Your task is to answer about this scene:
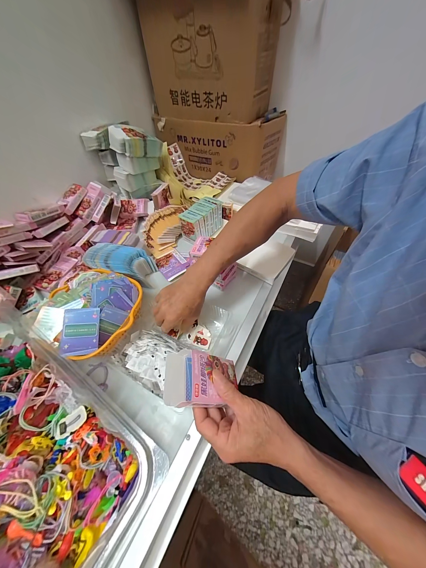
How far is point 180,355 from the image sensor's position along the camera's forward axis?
0.288 meters

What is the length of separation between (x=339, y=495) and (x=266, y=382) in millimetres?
340

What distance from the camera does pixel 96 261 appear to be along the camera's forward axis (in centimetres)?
51.5

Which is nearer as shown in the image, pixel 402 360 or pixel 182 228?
pixel 402 360

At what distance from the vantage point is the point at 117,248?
538mm

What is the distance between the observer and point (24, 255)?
55.8cm

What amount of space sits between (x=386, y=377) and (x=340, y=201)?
211 millimetres

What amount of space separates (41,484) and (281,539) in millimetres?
909

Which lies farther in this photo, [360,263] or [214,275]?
[214,275]

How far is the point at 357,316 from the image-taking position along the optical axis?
0.247 metres

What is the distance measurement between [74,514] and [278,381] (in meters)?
0.433

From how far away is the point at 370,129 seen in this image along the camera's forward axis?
1112 millimetres

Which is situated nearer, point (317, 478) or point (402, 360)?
point (402, 360)

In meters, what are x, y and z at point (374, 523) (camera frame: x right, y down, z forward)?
(0.172, 0.254, 0.206)

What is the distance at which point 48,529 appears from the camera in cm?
25.2

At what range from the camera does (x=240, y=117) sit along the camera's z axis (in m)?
0.945

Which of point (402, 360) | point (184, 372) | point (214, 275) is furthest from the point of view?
point (214, 275)

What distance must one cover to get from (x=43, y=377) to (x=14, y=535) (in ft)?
0.612

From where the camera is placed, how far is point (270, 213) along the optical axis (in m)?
0.340

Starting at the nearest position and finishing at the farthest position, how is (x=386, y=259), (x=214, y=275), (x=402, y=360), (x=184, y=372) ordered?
(x=402, y=360) < (x=386, y=259) < (x=184, y=372) < (x=214, y=275)

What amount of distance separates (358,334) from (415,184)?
173mm

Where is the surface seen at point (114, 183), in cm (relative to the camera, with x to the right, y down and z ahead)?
(-41.6, -42.3, 81.4)

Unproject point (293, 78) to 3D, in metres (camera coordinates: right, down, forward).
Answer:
(0.311, -0.790, 0.744)
